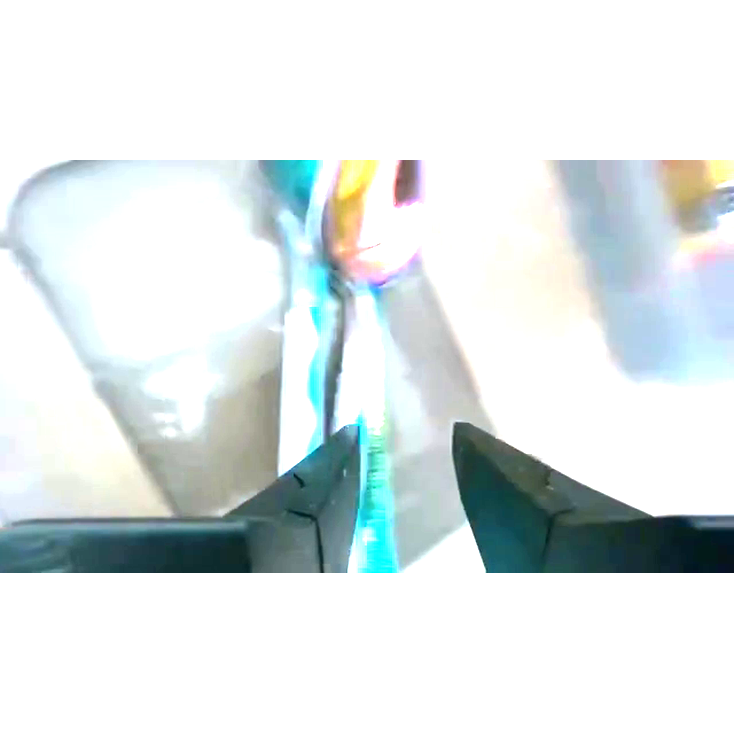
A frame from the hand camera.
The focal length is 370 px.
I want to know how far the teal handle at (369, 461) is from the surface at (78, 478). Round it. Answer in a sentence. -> Between the teal handle at (369, 461) and the surface at (78, 478), the distance is 9cm.
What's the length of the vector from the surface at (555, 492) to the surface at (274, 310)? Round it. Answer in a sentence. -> The surface at (555, 492) and the surface at (274, 310) sit about 10cm from each other.
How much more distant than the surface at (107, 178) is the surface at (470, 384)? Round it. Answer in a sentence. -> The surface at (470, 384) is more remote from the camera than the surface at (107, 178) by 4cm.
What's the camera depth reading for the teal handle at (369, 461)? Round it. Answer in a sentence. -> The teal handle at (369, 461) sits 11cm from the camera.
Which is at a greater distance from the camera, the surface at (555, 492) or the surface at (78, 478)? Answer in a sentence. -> Out of the surface at (555, 492) and the surface at (78, 478), the one further from the camera is the surface at (78, 478).
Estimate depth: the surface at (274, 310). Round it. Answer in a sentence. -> Measured from the camera, the surface at (274, 310) is 13cm away.
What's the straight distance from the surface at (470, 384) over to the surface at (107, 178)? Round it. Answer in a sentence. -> The Euclidean distance from the surface at (470, 384) to the surface at (107, 178) measures 14cm.
